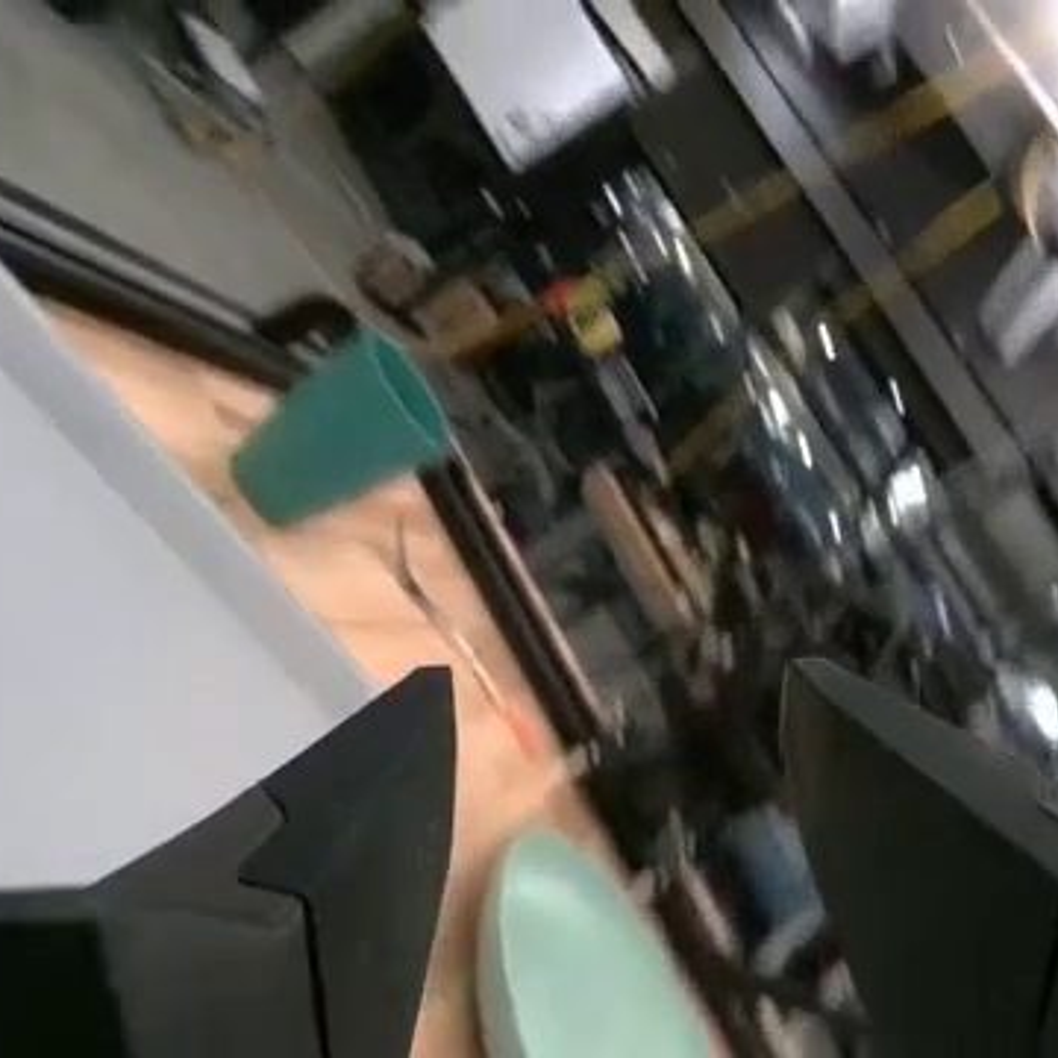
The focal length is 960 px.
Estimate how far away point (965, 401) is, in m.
4.808
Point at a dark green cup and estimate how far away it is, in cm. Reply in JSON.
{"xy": [354, 430], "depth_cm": 48.5}
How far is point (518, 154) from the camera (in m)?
5.063
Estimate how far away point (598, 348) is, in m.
5.079
